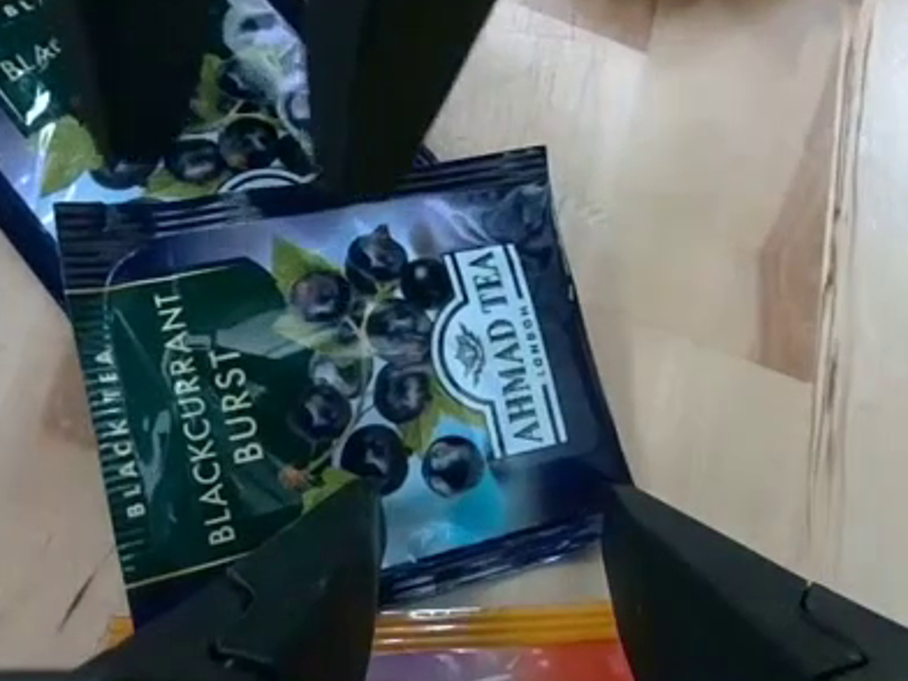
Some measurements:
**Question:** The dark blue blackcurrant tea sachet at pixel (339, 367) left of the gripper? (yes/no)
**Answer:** yes

